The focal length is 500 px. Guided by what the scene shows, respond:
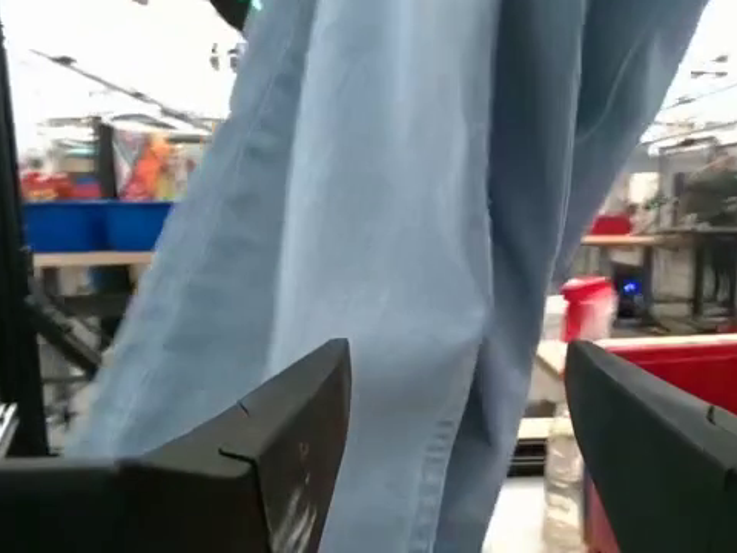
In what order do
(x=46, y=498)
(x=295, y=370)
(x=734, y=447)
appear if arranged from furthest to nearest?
1. (x=295, y=370)
2. (x=734, y=447)
3. (x=46, y=498)

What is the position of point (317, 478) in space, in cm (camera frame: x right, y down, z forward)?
(-0.8, 3.3, 8.1)

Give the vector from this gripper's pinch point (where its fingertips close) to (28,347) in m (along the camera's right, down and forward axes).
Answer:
(-0.426, 0.067, 0.522)

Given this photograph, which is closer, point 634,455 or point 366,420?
point 634,455

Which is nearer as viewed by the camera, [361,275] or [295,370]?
[295,370]

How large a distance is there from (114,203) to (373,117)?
2.15m

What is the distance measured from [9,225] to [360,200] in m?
0.60

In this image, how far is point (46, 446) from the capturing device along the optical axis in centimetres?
65.7

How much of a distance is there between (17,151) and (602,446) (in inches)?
27.39

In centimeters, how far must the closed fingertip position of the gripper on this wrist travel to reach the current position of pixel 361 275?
4.7

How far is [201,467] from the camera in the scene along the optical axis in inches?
2.29

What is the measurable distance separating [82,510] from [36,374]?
723mm

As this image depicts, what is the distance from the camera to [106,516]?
0.119 feet

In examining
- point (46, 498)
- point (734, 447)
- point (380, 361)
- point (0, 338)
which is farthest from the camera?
point (0, 338)

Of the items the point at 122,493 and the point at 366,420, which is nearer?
the point at 122,493

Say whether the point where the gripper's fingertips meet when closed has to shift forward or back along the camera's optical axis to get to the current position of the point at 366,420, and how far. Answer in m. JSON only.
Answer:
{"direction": "forward", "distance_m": 0.035}

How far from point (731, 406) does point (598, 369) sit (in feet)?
1.38

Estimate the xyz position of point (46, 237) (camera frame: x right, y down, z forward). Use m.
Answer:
(-1.265, -0.155, 2.075)

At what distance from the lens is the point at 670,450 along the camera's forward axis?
65 mm

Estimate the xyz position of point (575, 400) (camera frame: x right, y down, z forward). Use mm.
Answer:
(41, 25, 95)

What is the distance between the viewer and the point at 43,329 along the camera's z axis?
0.63 meters

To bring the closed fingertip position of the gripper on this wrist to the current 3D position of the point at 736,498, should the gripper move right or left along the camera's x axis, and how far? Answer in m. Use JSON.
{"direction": "right", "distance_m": 0.022}

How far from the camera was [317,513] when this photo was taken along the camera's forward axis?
83mm

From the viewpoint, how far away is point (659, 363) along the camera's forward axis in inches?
15.53

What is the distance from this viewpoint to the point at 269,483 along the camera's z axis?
0.204ft

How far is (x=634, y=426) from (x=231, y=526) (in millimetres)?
60

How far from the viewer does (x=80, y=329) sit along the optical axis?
25.63 inches
